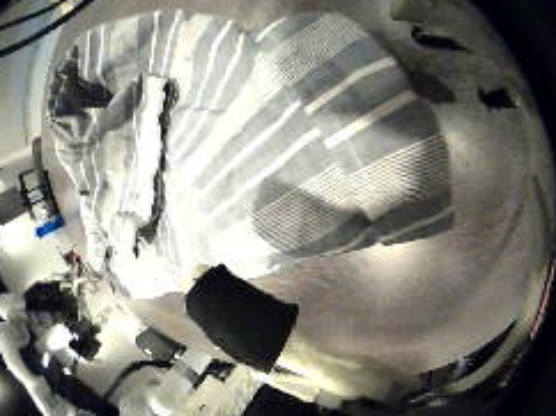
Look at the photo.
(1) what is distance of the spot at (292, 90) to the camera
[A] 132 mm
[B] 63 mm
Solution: [B] 63 mm
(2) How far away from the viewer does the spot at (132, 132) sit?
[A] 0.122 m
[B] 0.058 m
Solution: [A] 0.122 m
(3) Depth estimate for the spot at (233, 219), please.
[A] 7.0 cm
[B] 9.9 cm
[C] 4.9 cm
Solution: [B] 9.9 cm
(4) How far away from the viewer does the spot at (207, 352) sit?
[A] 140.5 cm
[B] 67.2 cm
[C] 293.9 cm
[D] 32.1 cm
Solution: [D] 32.1 cm
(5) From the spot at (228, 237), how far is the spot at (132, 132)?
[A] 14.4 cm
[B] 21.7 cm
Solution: [A] 14.4 cm
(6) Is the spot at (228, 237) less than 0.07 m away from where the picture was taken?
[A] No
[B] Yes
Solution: [A] No
